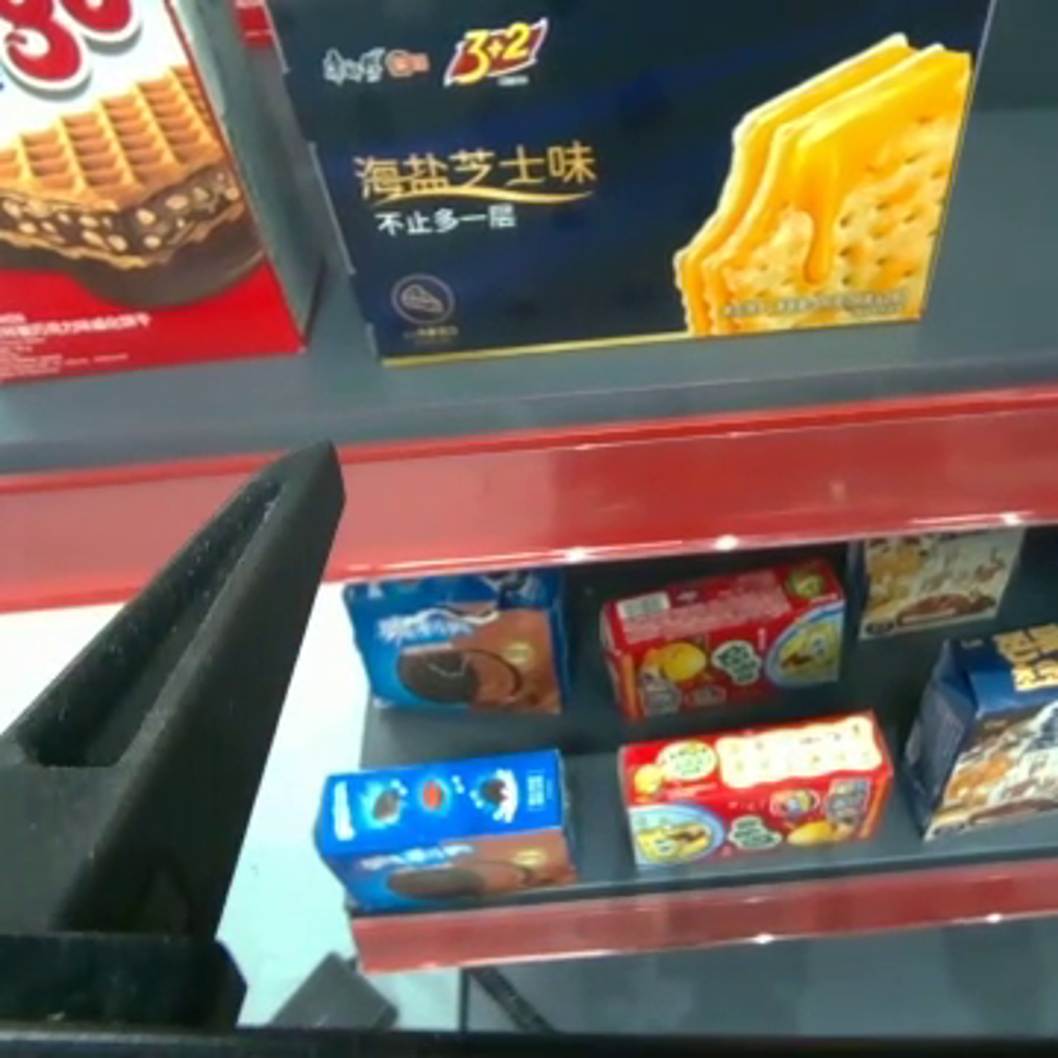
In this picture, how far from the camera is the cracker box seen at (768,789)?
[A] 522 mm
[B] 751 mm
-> A
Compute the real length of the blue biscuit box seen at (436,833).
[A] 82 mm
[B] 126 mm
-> B
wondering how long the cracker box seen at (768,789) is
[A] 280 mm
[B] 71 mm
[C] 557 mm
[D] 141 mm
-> D
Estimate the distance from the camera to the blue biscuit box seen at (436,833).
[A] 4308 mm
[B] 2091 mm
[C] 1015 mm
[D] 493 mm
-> D
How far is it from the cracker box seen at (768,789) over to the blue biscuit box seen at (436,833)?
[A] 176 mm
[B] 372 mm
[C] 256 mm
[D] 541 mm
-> A
